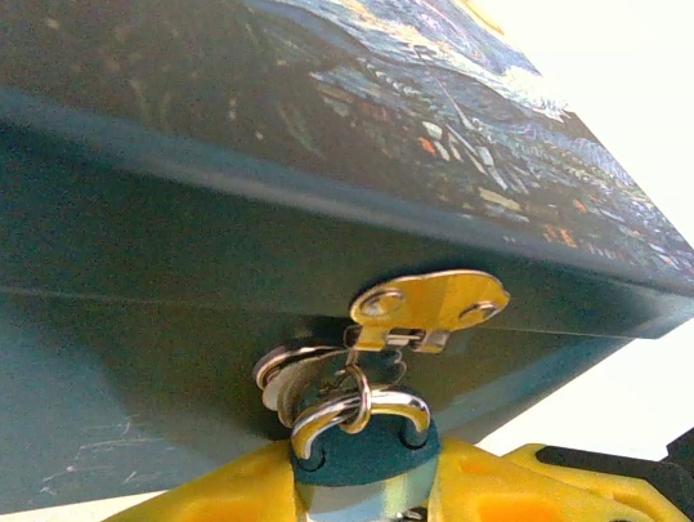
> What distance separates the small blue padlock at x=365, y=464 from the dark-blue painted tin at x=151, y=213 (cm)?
approx 5.3cm
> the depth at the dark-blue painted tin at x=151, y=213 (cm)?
Approximately 3.9cm.
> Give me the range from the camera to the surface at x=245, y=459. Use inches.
Maybe 3.2in.
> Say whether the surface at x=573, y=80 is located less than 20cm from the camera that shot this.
no
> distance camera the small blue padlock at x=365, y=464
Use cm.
Somewhere near 7.5cm.
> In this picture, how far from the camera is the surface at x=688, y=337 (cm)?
About 42.9cm from the camera.
